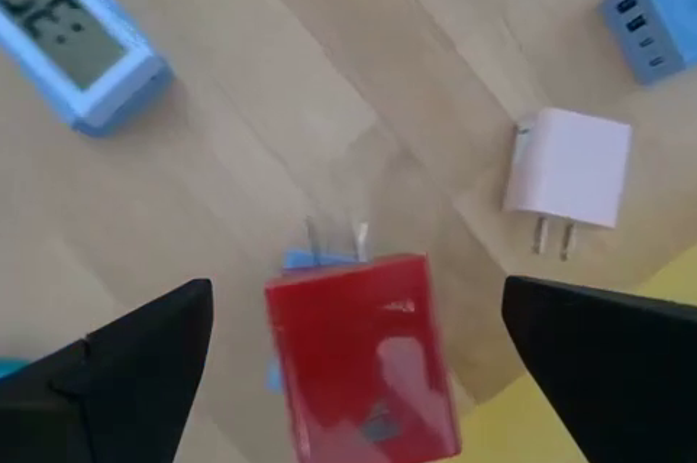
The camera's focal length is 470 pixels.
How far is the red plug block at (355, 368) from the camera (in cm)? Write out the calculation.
Physical size ≈ 4.3 cm
Endpoints: (283, 382), (441, 353)
Apparent size = √((441 − 283)² + (382 − 353)²) = 161 px
Distance from the camera = focal length × physical size ÷ apparent size = 470 × 4.3 ÷ 161 = 12.6 cm
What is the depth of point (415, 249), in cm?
20.9
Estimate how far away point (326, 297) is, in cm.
12.7
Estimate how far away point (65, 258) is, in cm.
20.1
